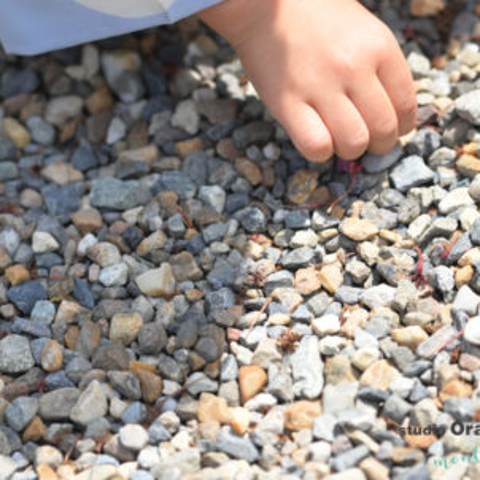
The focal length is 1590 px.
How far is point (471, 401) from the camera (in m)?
0.540
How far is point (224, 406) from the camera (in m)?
0.562
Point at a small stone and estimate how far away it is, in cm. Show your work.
Position in the image: (118, 194)
Edges: (91, 193), (150, 194)
Apparent span = sqrt((150 - 91)^2 + (194 - 193)^2) = 59 px
Actual span ≈ 2.3 cm
Distance = focal length * actual span / apparent span = 1590 * 2.3 / 59 = 62.0 cm
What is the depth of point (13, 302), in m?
0.608
